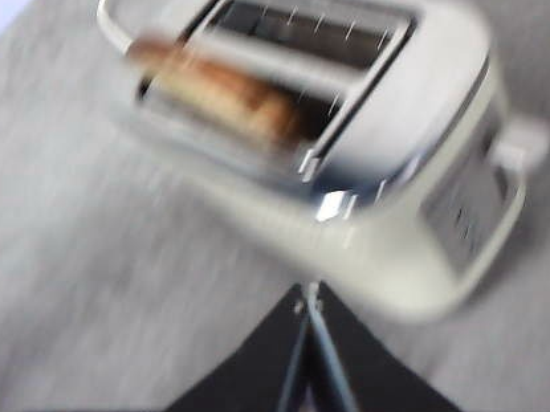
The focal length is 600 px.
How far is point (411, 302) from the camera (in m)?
0.390
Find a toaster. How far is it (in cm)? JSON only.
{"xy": [392, 191], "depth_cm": 28.6}
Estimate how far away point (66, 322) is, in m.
0.556
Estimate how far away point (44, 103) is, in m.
0.755
